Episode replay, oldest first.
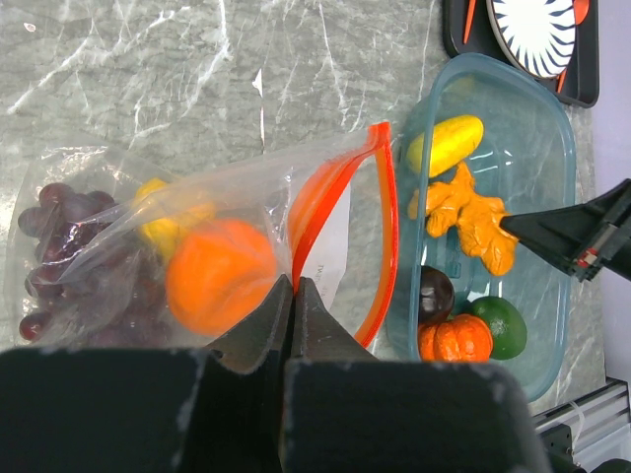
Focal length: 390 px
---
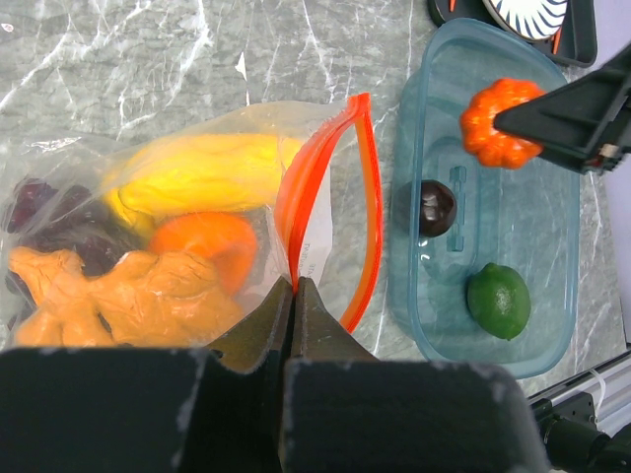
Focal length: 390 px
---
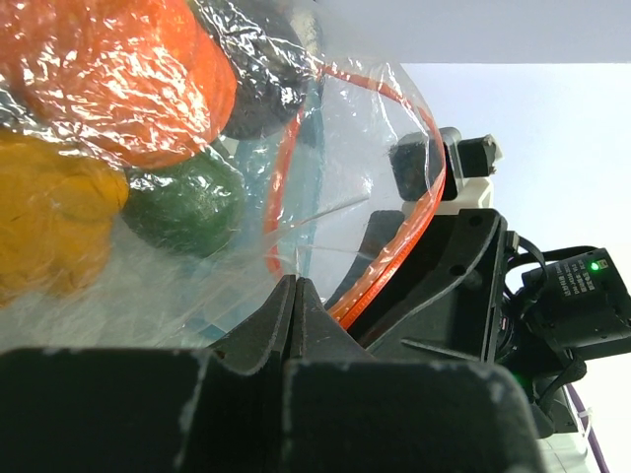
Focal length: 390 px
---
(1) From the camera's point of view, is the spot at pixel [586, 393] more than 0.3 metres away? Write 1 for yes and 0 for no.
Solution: 1
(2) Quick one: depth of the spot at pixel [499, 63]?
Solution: Roughly 0.83 metres
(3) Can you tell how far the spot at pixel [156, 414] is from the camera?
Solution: Roughly 0.03 metres
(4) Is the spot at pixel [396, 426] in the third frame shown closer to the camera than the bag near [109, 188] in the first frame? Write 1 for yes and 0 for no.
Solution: 1
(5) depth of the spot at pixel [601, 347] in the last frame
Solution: Roughly 0.25 metres
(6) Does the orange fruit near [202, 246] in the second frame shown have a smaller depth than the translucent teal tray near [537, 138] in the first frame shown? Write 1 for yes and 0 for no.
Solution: 1
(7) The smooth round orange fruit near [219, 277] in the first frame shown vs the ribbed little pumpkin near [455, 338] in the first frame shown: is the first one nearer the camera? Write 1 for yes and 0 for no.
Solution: 1
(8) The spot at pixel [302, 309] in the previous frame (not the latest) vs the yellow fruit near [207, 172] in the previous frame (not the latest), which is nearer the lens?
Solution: The spot at pixel [302, 309] in the previous frame (not the latest)
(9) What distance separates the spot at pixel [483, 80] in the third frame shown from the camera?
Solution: Roughly 0.83 metres
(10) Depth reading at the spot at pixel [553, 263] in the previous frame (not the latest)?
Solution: Roughly 0.55 metres
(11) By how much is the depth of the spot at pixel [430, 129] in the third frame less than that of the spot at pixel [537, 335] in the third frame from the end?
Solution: 0.32 metres
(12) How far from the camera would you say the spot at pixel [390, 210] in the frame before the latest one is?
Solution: Roughly 0.43 metres
